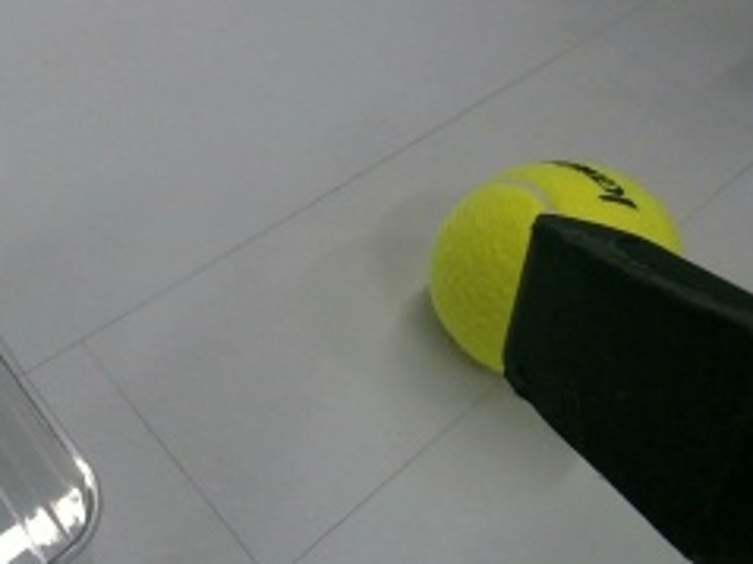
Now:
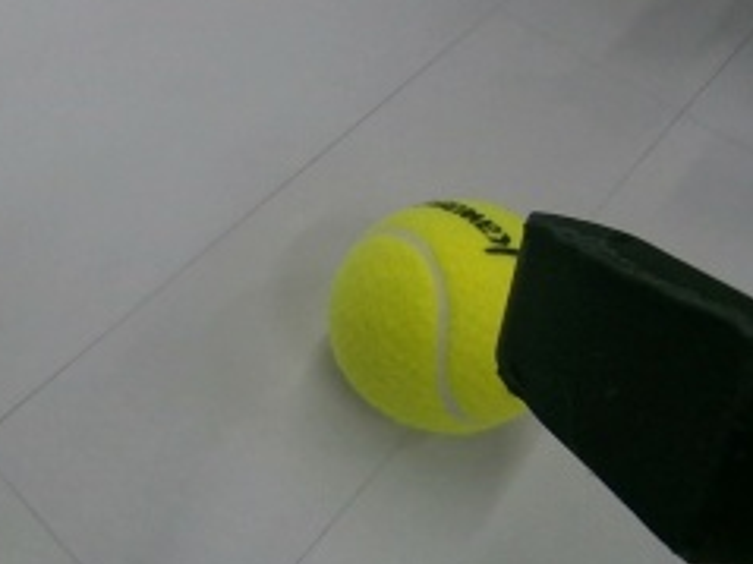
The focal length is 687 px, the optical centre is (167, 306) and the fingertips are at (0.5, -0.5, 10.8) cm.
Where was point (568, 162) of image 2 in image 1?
[660, 174]
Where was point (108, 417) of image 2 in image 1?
[208, 335]
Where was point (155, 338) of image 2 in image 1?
[257, 273]
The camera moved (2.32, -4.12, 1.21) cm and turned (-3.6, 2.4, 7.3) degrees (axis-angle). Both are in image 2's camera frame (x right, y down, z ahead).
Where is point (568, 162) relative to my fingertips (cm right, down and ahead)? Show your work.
Same point in image 1: (660, 174)
Lens distortion: small
Without the rotation = (660, 174) rotated by (3.6, -2.4, -7.3) degrees = (602, 74)
Shift in y = 74 - 162 = -88 px
Pixels from centre = 74 - 306 = -232 px
Depth = (focal length * move down - pixels from centre * move ahead) / shift = (687 * (-4.12) - (-232) * 1.21) / (-88) = (-2830.44 - (-280.72)) / (-88) = -2549.72 / (-88) = 29.0 cm
Right of the camera ≈ 17.1 cm
Down from the camera ≈ -6.1 cm
From the fingertips = (right, down, depth) - fingertips = (17.1, -6.1, 29.0) - (0.5, -0.5, 10.8) = (16.6, -5.6, 18.2) cm
Would closing now pinch that exact spot? no
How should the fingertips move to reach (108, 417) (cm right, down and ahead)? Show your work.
Same point in image 1: (208, 335)
Lens distortion: small
Without the rotation = (208, 335) rotated by (3.6, -2.4, -7.3) degrees = (180, 288)
Shift in y = 288 - 417 = -129 px
Pixels from centre = 288 - 306 = -18 px
Depth = (focal length * move down - pixels from centre * move ahead) / shift = (687 * (-4.12) - (-18) * 1.21) / (-129) = (-2830.44 - (-21.78)) / (-129) = -2808.66 / (-129) = 21.8 cm
Right of the camera = (x - centre x) * depth / focal length = (108 - 167) * 21.8 / 687 = -1.9 cm
Down from the camera = (y - centre y) * depth / focal length = (417 - 306) * 21.8 / 687 = 3.5 cm
From the fingertips = (right, down, depth) - fingertips = (-1.9, 3.5, 21.8) - (0.5, -0.5, 10.8) = (-2.4, 4.0, 11.0) cm
Would closing now pinch that exact spot? no
